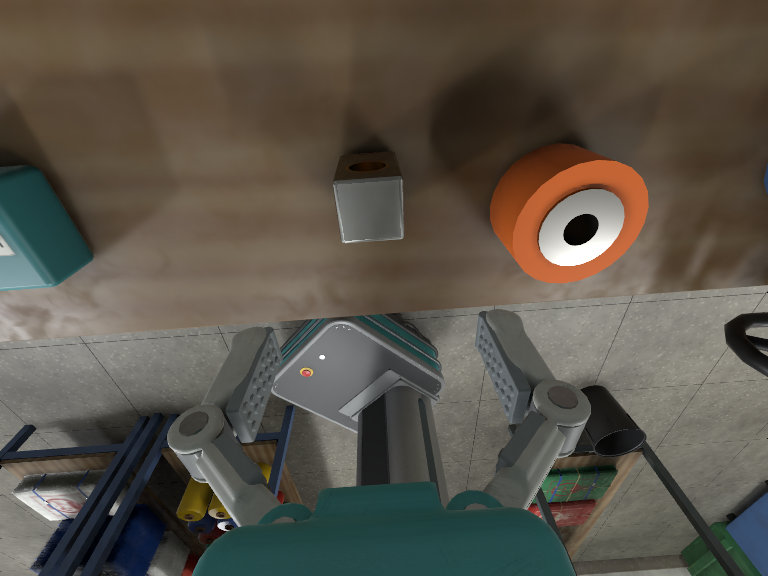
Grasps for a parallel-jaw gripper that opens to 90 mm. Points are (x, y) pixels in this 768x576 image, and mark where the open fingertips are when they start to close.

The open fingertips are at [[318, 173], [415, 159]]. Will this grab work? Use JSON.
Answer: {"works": true}

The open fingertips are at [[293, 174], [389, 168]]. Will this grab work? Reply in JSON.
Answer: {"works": false, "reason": "finger_hits_object"}

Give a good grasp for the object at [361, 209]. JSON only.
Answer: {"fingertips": [[324, 199], [415, 190]]}

